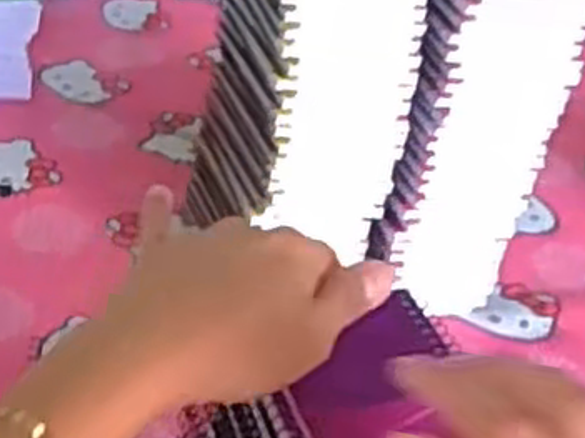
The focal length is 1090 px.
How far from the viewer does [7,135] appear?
97.4 centimetres

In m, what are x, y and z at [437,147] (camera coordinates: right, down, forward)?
(0.094, -0.048, 0.765)

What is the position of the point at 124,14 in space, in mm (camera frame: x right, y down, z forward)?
(-188, -230, 1211)

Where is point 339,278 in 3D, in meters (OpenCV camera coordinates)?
(0.018, 0.025, 0.463)

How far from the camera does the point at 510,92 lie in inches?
29.30

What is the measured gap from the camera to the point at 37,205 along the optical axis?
35.09 inches

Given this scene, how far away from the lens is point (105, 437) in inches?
14.59

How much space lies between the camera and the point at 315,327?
44.3cm

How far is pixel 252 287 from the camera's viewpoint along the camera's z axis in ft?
1.394

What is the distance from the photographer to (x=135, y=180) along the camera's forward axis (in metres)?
0.945

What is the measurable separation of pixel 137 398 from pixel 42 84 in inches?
28.68

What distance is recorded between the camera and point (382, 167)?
0.774 metres

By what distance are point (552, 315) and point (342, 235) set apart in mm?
200

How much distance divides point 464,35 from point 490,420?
0.414 m

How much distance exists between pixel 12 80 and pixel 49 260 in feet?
0.784

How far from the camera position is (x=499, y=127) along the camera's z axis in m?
0.763
